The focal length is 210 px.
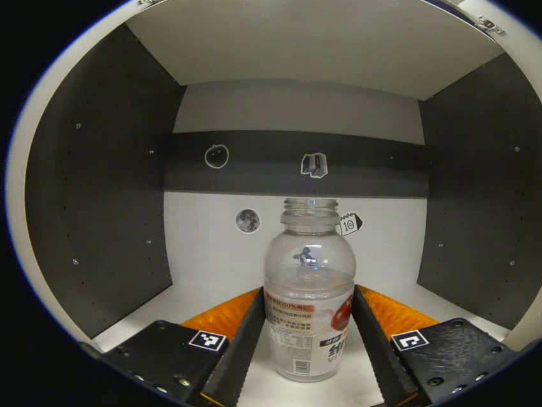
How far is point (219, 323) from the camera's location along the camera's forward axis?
96 mm

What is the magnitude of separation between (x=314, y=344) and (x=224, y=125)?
34.3 centimetres

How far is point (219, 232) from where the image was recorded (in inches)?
12.68

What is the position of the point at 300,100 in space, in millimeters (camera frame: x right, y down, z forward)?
(42, -195, 299)

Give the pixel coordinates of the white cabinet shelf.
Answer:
[311, 397]

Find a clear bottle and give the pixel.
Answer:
(310, 297)

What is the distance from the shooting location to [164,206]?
32.5 cm

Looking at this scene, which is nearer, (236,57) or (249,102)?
(236,57)

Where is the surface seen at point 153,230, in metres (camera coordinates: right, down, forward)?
(-0.197, 0.051, 0.295)

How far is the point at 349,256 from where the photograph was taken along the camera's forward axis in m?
0.116

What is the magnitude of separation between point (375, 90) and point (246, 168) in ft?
0.941

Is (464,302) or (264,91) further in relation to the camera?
(264,91)

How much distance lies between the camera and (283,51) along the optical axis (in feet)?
0.718

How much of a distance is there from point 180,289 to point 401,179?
464 mm

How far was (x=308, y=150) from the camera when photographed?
304 millimetres

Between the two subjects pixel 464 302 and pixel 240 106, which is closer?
pixel 464 302

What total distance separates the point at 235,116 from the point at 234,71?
0.320 ft

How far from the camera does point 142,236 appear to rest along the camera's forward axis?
10.29 inches

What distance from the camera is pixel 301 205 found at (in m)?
0.119
